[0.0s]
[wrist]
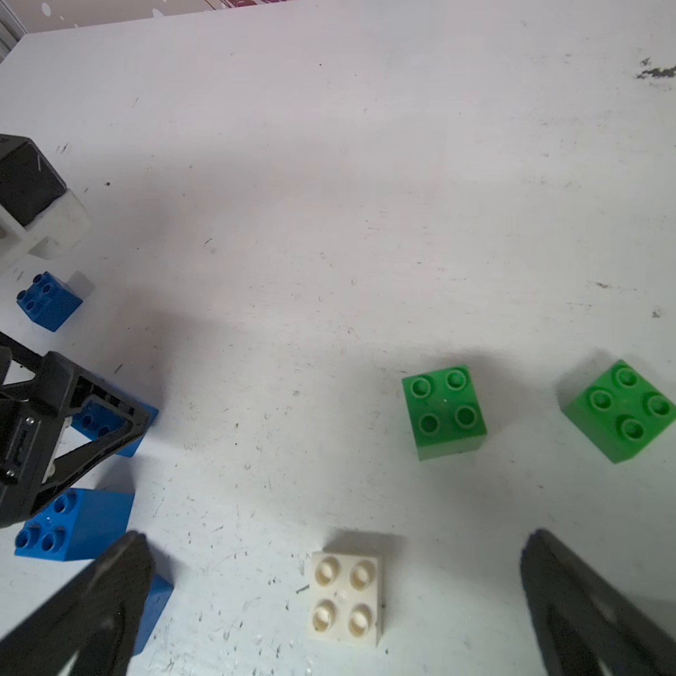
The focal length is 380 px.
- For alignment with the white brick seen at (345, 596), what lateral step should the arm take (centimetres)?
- 0.3 cm right
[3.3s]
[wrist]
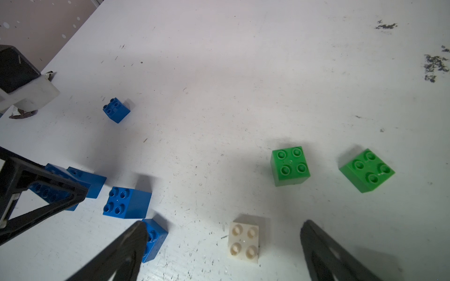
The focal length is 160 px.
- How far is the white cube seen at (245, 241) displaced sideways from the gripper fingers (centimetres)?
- 2.1 cm right
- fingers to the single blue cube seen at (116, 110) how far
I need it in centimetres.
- 28.8 cm
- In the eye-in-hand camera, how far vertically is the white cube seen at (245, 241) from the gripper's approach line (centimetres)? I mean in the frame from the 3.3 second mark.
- 7.4 cm down
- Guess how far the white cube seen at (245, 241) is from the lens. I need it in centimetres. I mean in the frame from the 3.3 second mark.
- 16.4 cm
